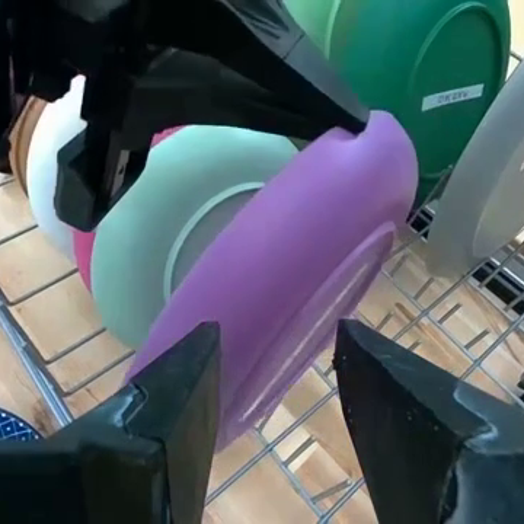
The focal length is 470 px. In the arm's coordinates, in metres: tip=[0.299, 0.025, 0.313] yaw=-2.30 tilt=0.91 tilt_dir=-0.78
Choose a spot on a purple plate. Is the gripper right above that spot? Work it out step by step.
Purple plate: at (277, 297)
Going straight down, the gripper lands at: (228, 485)
Error right in the picture ≈ 0.001 m
Error up in the picture ≈ 0.020 m
Picture right, in the arm's axes = (cos(yaw), sin(yaw)) = (cos(-2.30), sin(-2.30)) = (-0.666, -0.746)
Picture up, in the arm's axes = (-sin(yaw), cos(yaw)) = (0.746, -0.666)
Move = error right × picture right + error up × picture up = 0.001 × (-0.666, -0.746) + 0.020 × (0.746, -0.666) = (0.014, -0.014) m
Goal = tip + move = (0.299, 0.025) + (0.014, -0.014) = (0.313, 0.011) m
Distance to move = √(0.014² + (-0.014)²) = 0.01980 m
Lined up (within 0.02 m)? 0.01980 < 0.02, so yes
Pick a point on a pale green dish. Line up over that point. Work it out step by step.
Pale green dish: at (169, 219)
Going straight down, the gripper lands at: (228, 485)
Error right in the picture ≈ -0.046 m
Error up in the picture ≈ 0.133 m
Picture right, in the arm's axes = (cos(yaw), sin(yaw)) = (cos(-2.30), sin(-2.30)) = (-0.666, -0.746)
Picture up, in the arm's axes = (-sin(yaw), cos(yaw)) = (0.746, -0.666)
Move = error right × picture right + error up × picture up = -0.046 × (-0.666, -0.746) + 0.133 × (0.746, -0.666) = (0.130, -0.054) m
Goal = tip + move = (0.299, 0.025) + (0.130, -0.054) = (0.429, -0.029) m
Distance to move = √(0.130² + (-0.054)²) = 0.141 m
Lined up before the move (within 0.02 m)? 0.141 ≥ 0.02, so no
